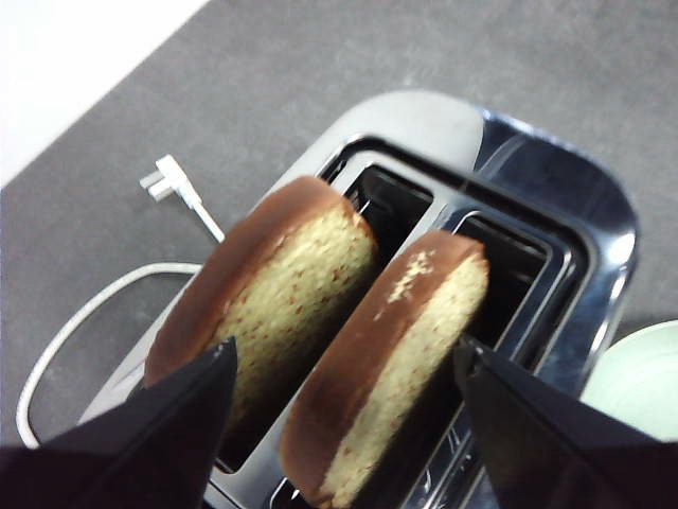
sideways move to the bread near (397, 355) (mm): right: 16
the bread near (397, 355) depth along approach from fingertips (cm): 1.2
